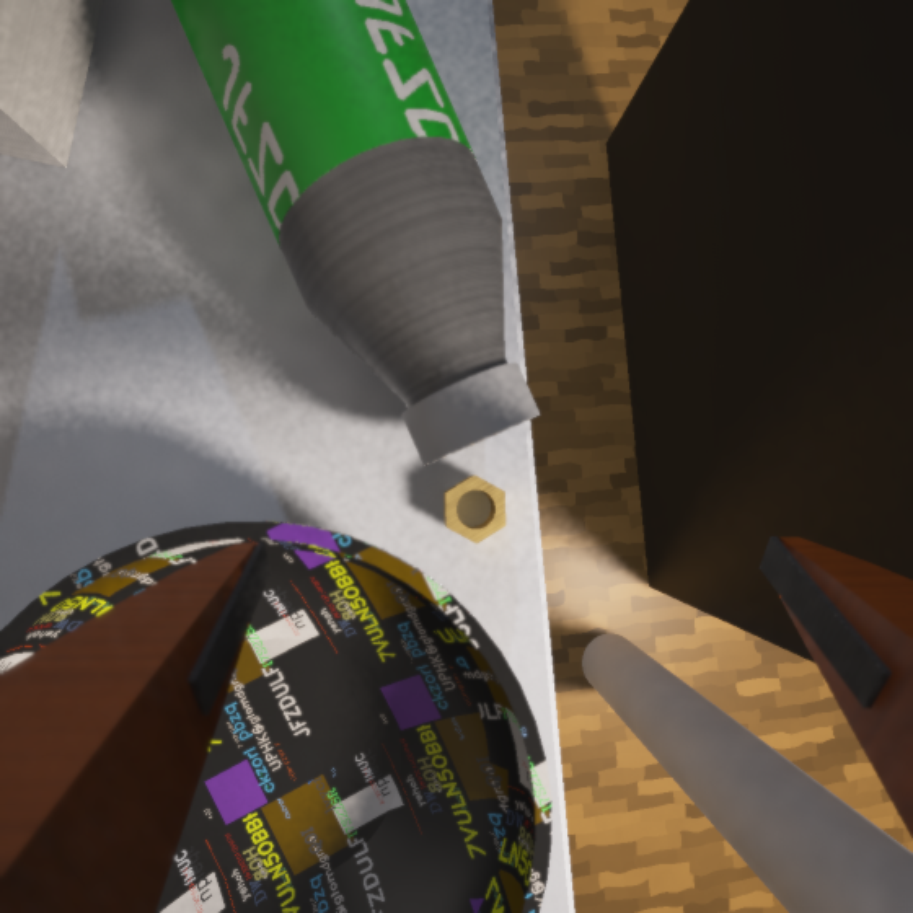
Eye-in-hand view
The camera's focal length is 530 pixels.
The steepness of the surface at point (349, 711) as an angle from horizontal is 0 deg.
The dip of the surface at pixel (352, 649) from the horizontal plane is 23 deg.
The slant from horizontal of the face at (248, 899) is 24 deg.
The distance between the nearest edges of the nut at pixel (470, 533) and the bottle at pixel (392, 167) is 0.8 cm.
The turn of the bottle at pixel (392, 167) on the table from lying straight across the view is 66 deg.
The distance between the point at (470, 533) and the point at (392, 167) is 8.7 cm.
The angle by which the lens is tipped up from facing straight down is 5 deg.
